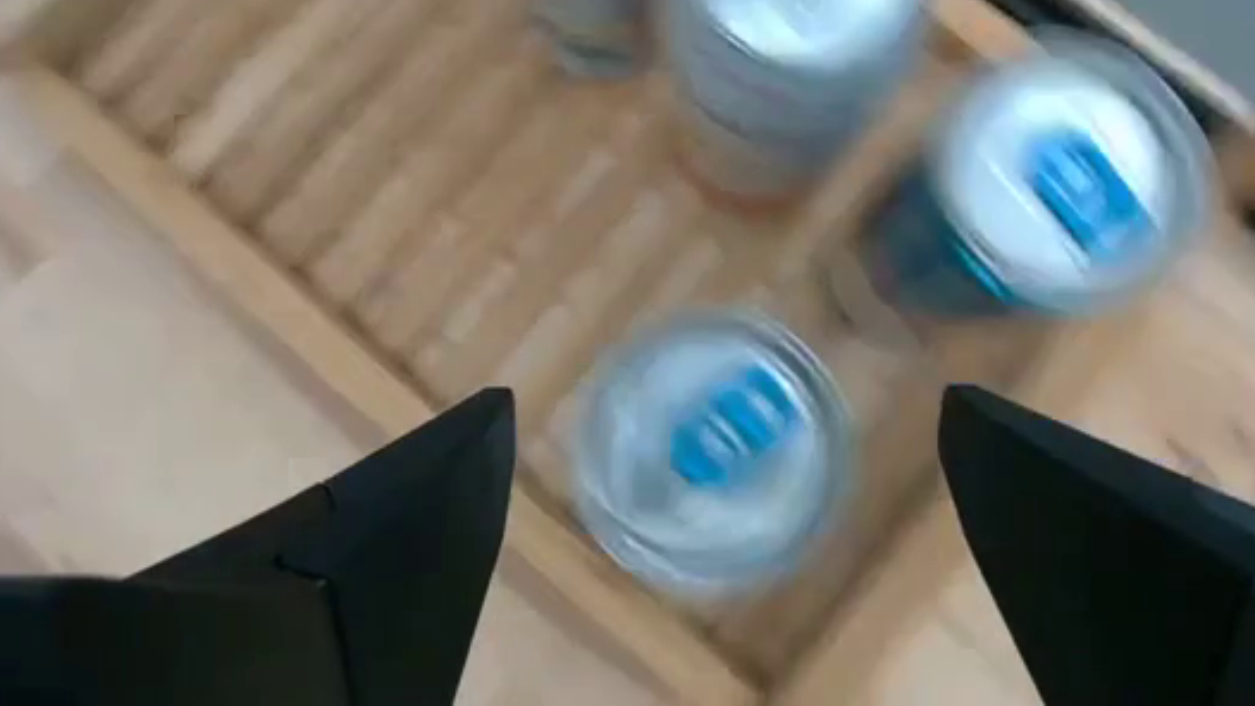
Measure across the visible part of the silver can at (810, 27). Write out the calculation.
Physical size: about 6.0 cm
Endpoints: (668, 2), (922, 47)
Size in the image = sqrt((922 - 668)^2 + (47 - 2)^2) = 258 px
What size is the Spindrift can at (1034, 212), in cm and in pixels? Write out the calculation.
Physical size: about 6.7 cm
Endpoints: (939, 316), (1158, 79)
Size in the image = sqrt((1158 - 939)^2 + (316 - 79)^2) = 323 px
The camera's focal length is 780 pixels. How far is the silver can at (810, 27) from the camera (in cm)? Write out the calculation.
Depth = focal length * physical size / size in the image = 780 * 6.0 / 258 = 18.1 cm
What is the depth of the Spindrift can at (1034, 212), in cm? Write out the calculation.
Depth = focal length * physical size / size in the image = 780 * 6.7 / 323 = 16.2 cm
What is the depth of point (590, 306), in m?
0.29
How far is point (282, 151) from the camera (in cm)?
30.3
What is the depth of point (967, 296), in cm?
16.8
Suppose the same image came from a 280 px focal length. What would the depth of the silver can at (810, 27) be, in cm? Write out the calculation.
Depth = focal length * physical size / size in the image = 280 * 6.0 / 258 = 6.5 cm
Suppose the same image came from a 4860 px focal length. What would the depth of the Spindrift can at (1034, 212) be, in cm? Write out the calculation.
Depth = focal length * physical size / size in the image = 4860 * 6.7 / 323 = 100.8 cm
